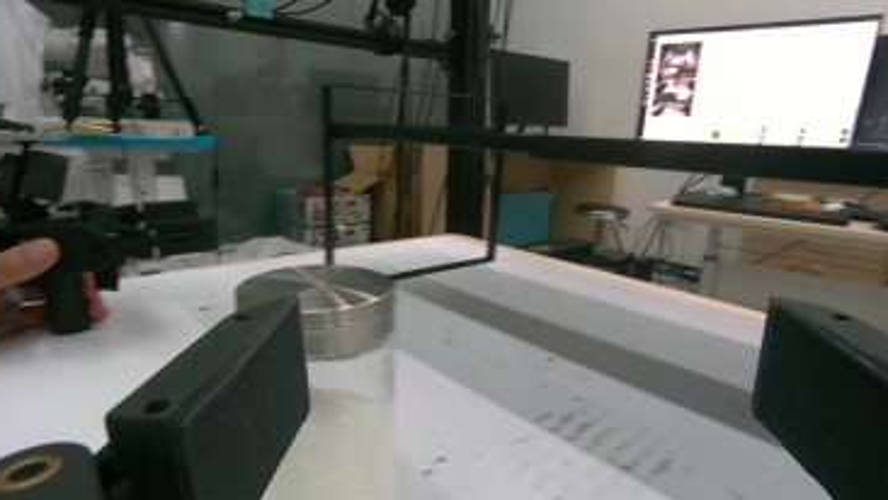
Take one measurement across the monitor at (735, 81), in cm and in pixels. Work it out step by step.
Actual size ≈ 60.7 cm
Opposite edges: (644, 81), (864, 81)
Size in pixels = 864 - 644 = 220 px
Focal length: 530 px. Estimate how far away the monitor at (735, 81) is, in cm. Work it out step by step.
Depth = focal length × actual size / size in pixels = 530 × 60.7 / 220 = 146.2 cm
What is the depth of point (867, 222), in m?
1.34
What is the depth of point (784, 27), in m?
1.45
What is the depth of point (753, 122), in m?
1.55
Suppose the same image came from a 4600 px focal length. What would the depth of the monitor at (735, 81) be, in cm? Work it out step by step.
Depth = focal length × actual size / size in pixels = 4600 × 60.7 / 220 = 1269.2 cm
